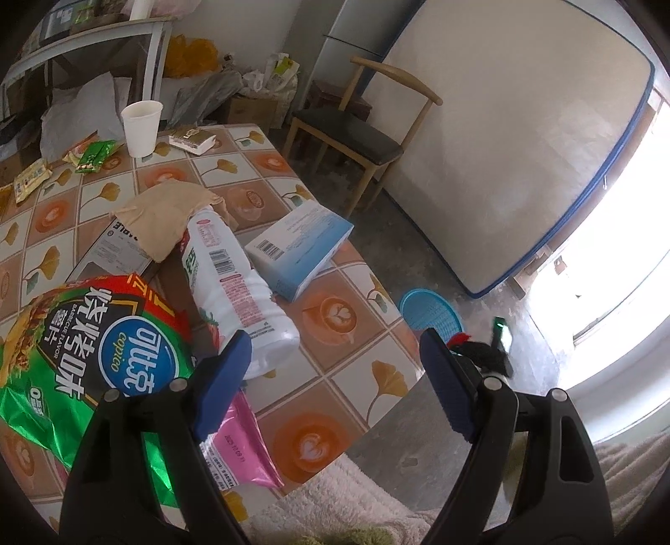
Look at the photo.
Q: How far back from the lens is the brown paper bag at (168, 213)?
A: 9 inches
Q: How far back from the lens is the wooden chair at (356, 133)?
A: 35 inches
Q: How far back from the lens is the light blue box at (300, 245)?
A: 11 inches
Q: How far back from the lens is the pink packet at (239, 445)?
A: 5 inches
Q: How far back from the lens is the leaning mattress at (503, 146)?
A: 37 inches
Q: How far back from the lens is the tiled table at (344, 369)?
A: 9 inches
